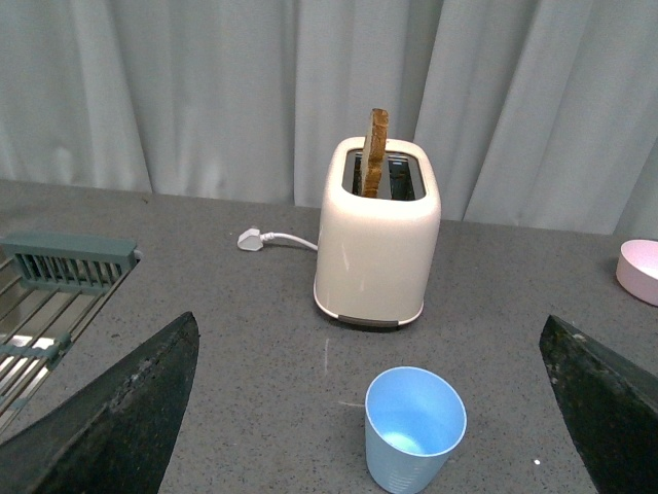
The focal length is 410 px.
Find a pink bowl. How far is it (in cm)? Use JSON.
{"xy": [638, 259], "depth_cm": 61.8}
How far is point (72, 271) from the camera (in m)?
0.618
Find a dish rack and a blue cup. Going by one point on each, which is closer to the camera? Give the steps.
Dish rack: at (58, 277), depth ≈ 62.6 cm
Blue cup: at (414, 411), depth ≈ 36.5 cm
Depths: 36.5 < 62.6
Closer: blue cup
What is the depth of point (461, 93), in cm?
61.6
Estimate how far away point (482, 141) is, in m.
0.663
